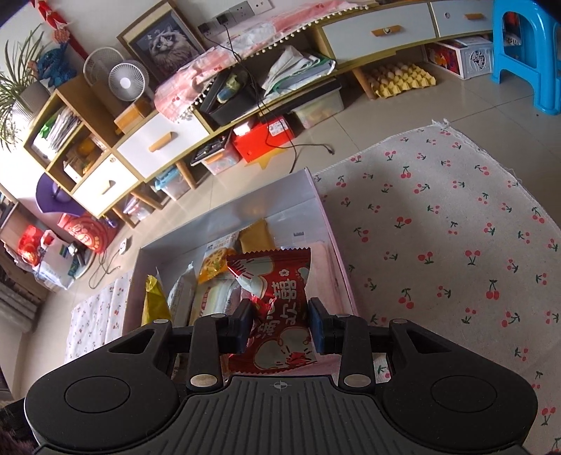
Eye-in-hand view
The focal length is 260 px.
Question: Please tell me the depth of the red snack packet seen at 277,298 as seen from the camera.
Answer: about 0.125 meters

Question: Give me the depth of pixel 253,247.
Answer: about 0.266 meters

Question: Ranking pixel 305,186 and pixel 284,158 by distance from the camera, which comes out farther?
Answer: pixel 284,158

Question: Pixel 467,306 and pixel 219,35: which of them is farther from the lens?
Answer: pixel 219,35

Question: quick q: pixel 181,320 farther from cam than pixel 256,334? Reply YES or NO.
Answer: YES

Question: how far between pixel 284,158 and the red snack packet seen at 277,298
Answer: about 0.884 meters

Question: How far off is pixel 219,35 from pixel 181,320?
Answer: about 1.055 meters

